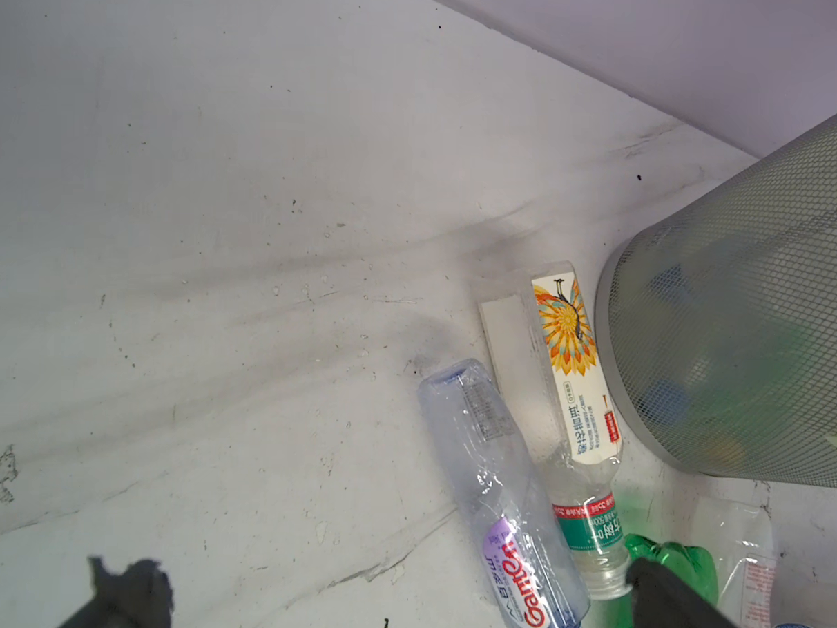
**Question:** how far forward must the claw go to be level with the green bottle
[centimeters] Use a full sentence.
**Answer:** Along the gripper's pointing direction, the green bottle lies ahead of the fingertips by 15.5 centimetres.

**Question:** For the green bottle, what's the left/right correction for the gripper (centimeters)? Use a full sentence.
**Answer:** The left-right offset of the green bottle with respect to the end effector is 19.2 centimetres to the right.

